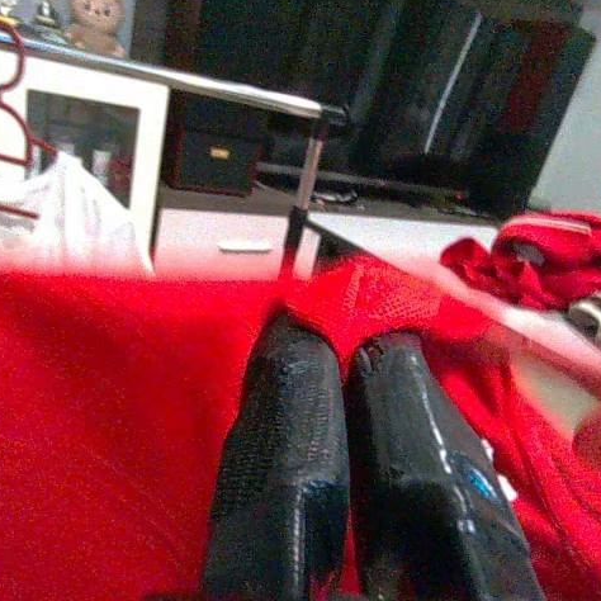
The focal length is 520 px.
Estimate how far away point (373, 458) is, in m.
0.063
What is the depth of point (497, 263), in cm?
80.6
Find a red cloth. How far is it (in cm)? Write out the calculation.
Position in the image: (580, 245)
Endpoints: (555, 213), (555, 308)
Size in pixels = 308 - 213 = 95 px
True size ≈ 15.1 cm
Distance = focal length · true size / size in pixels = 520 · 15.1 / 95 = 82.7 cm
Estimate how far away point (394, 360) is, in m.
0.071
